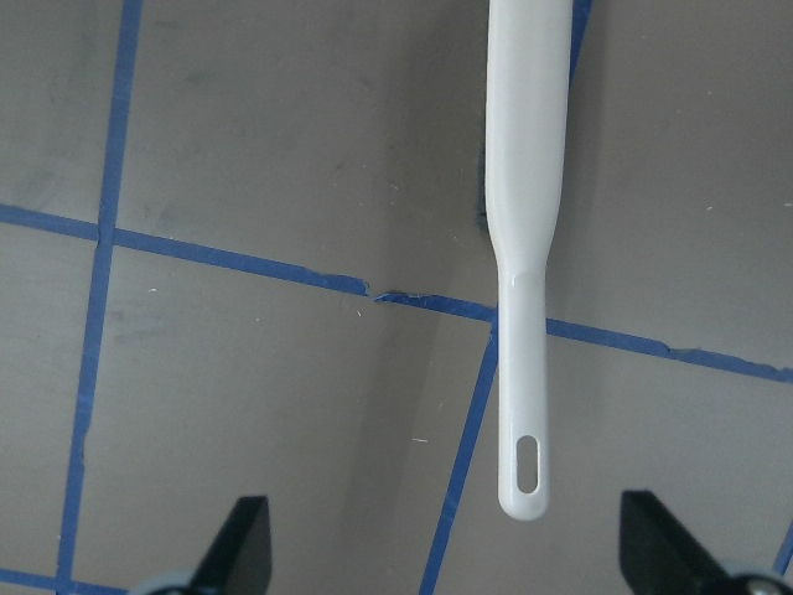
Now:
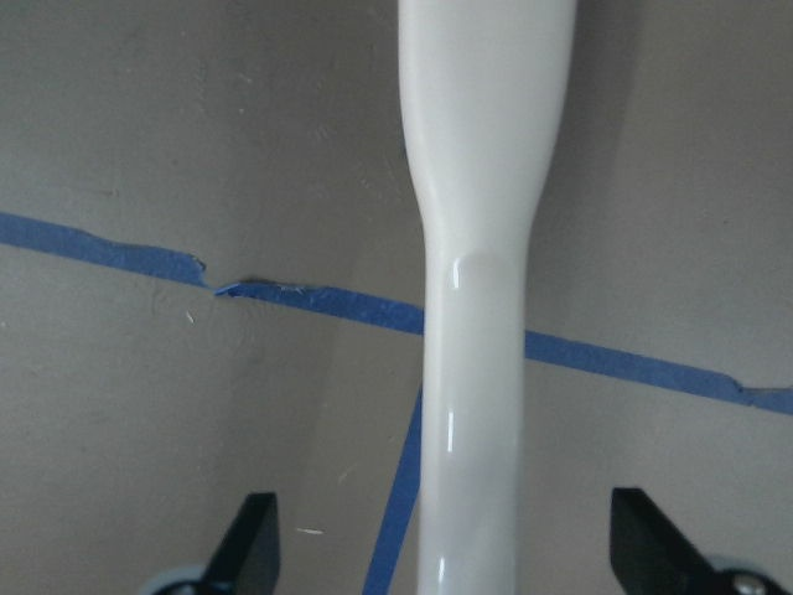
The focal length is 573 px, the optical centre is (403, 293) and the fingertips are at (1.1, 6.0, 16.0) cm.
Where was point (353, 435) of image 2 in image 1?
[446, 381]
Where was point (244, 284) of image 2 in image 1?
[389, 294]
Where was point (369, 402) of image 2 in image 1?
[456, 361]
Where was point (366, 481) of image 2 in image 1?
[453, 409]
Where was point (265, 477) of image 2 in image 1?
[396, 407]
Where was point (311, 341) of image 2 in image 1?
[424, 326]
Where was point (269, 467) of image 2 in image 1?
[398, 401]
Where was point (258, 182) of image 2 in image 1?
[398, 240]
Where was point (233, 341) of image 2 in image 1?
[381, 327]
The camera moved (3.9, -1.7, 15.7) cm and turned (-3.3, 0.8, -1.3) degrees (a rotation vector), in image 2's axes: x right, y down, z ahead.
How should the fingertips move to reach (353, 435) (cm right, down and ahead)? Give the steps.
Same point in image 1: (446, 381)
Lens distortion: small
Corrected for the turn = (446, 381) rotated by (3.3, -0.8, 1.3) degrees = (436, 348)
Parallax in y = 348 - 435 = -87 px
Pixels from centre = 348 - 293 = 55 px
Depth = (focal length * move down - pixels from centre * move ahead) / parallax = (573 * (-1.7) - 55 * 15.7) / (-87) = (-974.1 - 863.5) / (-87) = -1837.6 / (-87) = 21.1 cm
Right of the camera = (x - centre x) * depth / focal length = (353 - 403) * 21.1 / 573 = -1.8 cm
Down from the camera = (y - centre y) * depth / focal length = (435 - 293) * 21.1 / 573 = 5.2 cm
Offset = (right, down, depth) - fingertips = (-1.8, 5.2, 21.1) - (1.1, 6.0, 16.0) = (-2.9, -0.8, 5.1) cm
Between the fingers? no
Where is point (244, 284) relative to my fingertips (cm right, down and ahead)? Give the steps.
Same point in image 1: (389, 294)
Lens distortion: small
Corrected for the turn = (389, 294) rotated by (3.3, -0.8, 1.3) degrees = (381, 261)
Parallax in x = 381 - 244 = 137 px
Pixels from centre = 381 - 403 = -22 px
Depth = (focal length * move right - pixels from centre * move ahead) / parallax = (573 * 3.9 - (-22) * 15.7) / 137 = (2234.7 - (-345.4)) / 137 = 2580.1 / 137 = 18.8 cm
Right of the camera = (x - centre x) * depth / focal length = (244 - 403) * 18.8 / 573 = -5.2 cm
Down from the camera = (y - centre y) * depth / focal length = (284 - 293) * 18.8 / 573 = -0.3 cm
Offset = (right, down, depth) - fingertips = (-5.2, -0.3, 18.8) - (1.1, 6.0, 16.0) = (-6.3, -6.3, 2.8) cm
Between the fingers? no
